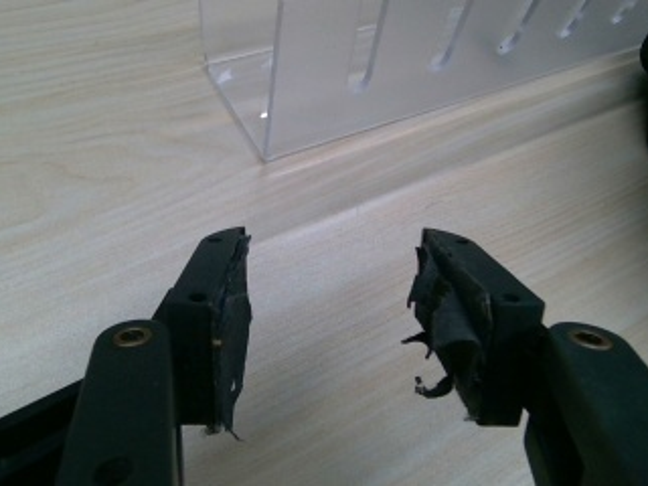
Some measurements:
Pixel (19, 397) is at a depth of 12.1 centimetres.
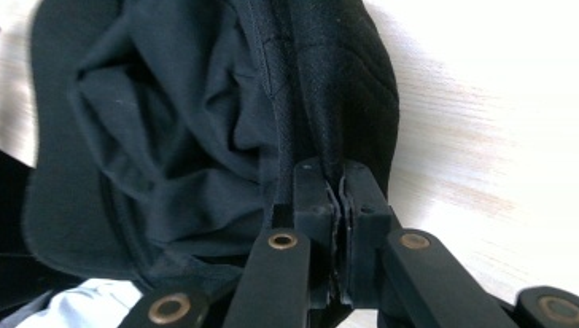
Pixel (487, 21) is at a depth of 15.1 centimetres.
